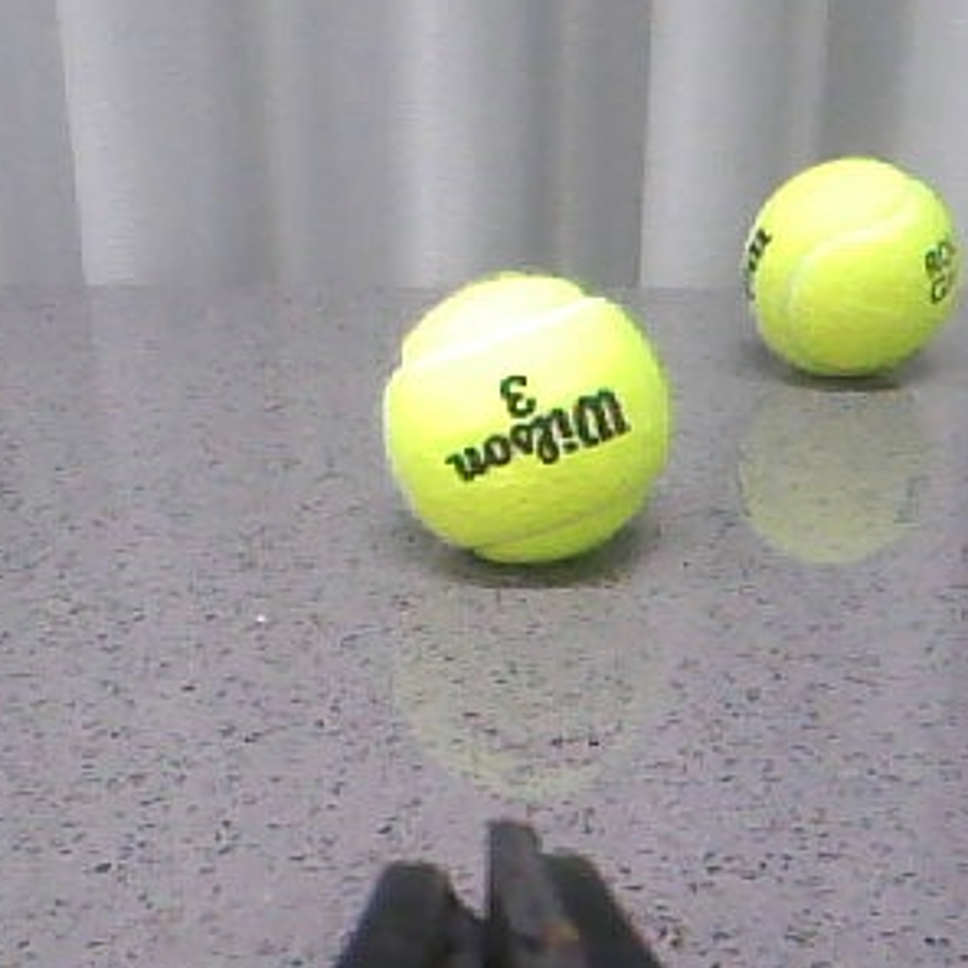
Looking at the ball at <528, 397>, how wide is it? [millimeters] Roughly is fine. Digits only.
66
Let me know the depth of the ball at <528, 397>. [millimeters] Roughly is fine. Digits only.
357
